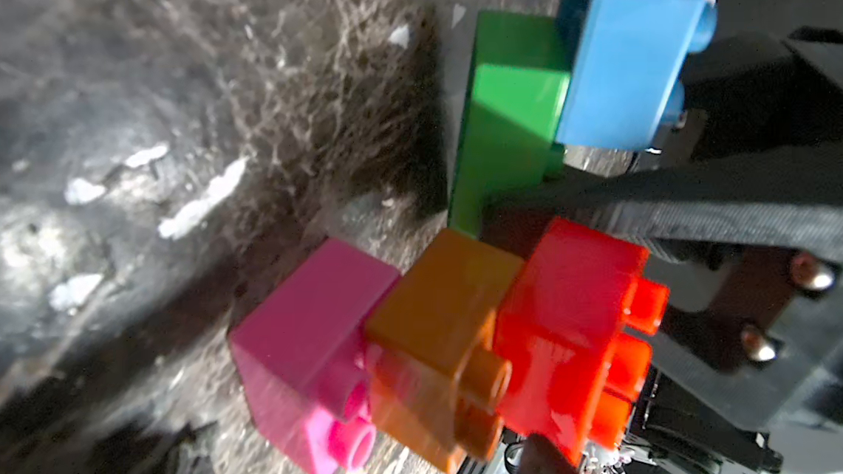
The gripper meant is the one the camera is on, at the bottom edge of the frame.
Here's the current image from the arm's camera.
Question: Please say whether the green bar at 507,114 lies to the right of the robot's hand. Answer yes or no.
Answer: yes

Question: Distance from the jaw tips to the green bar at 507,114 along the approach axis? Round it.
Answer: 0.04 m

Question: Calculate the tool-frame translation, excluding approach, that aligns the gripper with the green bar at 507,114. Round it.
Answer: 0.03 m right and 0.05 m up

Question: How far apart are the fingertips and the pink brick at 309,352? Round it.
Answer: 0.02 m

